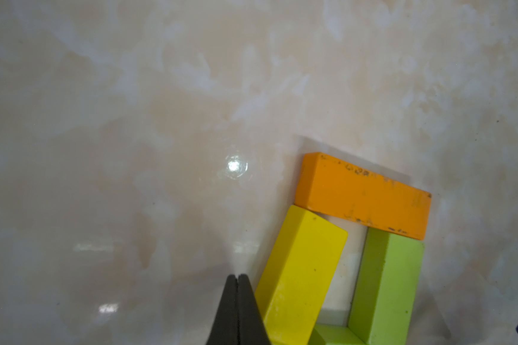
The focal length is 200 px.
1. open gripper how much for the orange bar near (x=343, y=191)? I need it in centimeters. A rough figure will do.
3 centimeters or so.
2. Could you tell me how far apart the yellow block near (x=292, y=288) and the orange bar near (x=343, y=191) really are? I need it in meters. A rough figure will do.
Roughly 0.05 meters in a straight line.
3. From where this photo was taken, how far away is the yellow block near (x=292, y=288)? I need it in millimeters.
Somewhere near 97 millimeters.
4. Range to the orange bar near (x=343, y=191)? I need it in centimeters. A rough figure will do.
Looks like 11 centimeters.
